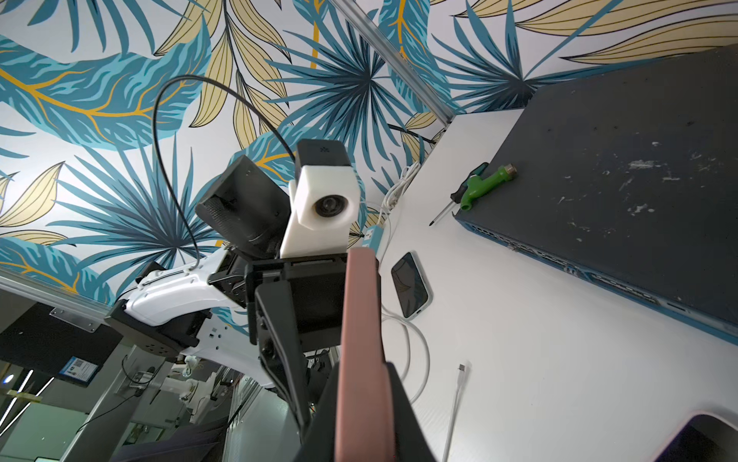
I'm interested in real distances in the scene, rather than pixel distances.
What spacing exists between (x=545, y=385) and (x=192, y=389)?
1.538 meters

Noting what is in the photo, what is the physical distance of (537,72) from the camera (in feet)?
1.612

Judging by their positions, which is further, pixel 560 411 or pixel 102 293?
pixel 102 293

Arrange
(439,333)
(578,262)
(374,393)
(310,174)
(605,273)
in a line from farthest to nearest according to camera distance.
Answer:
1. (439,333)
2. (578,262)
3. (605,273)
4. (310,174)
5. (374,393)

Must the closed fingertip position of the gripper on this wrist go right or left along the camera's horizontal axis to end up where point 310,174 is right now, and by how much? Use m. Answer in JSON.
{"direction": "left", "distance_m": 0.031}

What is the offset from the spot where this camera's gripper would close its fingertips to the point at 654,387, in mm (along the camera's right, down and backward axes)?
(278, 92, -152)

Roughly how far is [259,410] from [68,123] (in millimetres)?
888

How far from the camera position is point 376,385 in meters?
0.066

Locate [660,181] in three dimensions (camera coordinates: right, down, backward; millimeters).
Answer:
(325, -46, -282)

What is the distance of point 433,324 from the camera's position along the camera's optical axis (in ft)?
1.573

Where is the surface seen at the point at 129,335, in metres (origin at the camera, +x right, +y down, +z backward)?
(-0.373, 0.162, -0.413)

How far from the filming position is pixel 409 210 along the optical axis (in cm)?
74.0

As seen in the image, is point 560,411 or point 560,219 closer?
point 560,411

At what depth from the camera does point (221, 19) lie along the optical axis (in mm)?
618

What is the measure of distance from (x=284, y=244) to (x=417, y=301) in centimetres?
39.4

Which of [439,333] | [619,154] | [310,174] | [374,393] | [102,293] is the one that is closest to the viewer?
[374,393]

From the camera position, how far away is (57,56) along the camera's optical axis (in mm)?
549

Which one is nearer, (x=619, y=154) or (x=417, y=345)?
(x=619, y=154)

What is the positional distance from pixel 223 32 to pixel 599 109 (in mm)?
779

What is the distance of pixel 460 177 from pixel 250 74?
23.04 inches

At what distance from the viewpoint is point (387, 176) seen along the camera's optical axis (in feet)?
2.835

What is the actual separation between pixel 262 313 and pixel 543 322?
355 mm

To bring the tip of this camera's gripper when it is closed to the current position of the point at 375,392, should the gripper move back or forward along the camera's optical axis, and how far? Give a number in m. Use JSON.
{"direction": "back", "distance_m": 0.030}

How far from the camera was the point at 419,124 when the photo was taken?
848 millimetres

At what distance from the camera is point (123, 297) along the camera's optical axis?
0.419m

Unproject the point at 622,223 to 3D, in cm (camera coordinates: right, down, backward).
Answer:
(29.3, -0.4, -29.1)

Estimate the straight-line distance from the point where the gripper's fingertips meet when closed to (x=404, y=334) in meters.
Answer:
0.463
